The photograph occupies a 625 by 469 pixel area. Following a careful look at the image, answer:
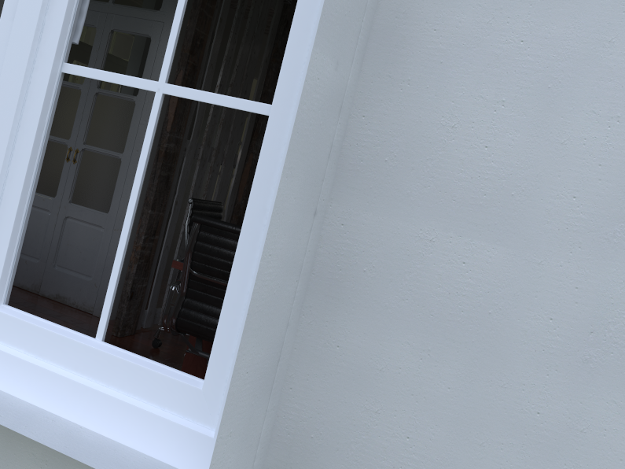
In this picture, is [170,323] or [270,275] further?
[170,323]

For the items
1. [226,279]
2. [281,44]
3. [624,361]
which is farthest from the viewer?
[281,44]

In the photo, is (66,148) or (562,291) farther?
(66,148)

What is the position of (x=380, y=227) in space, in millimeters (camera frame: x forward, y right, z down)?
(1388, 135, -15)

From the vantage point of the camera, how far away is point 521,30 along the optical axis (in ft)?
4.26

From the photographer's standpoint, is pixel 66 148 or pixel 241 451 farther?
pixel 66 148

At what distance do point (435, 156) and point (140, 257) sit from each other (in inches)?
142

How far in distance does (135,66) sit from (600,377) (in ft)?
14.6

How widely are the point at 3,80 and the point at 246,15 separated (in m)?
6.50

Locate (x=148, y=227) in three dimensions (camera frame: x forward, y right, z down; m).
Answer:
(4.65, -1.10, -0.05)

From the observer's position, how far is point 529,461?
4.20ft

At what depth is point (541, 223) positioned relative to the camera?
128 cm

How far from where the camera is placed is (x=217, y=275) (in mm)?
3341

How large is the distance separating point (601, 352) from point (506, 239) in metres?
0.25

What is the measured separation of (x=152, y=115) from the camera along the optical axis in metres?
1.47

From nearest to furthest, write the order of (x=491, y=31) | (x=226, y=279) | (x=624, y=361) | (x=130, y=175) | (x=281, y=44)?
(x=624, y=361)
(x=491, y=31)
(x=226, y=279)
(x=130, y=175)
(x=281, y=44)

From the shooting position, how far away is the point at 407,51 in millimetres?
1376

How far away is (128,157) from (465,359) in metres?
4.12

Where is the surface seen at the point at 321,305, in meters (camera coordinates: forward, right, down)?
(1.43, 0.02, 0.14)

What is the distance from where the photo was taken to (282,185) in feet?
3.92

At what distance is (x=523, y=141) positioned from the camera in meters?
1.29

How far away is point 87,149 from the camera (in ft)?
17.0

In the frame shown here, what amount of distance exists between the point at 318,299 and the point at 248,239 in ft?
0.65
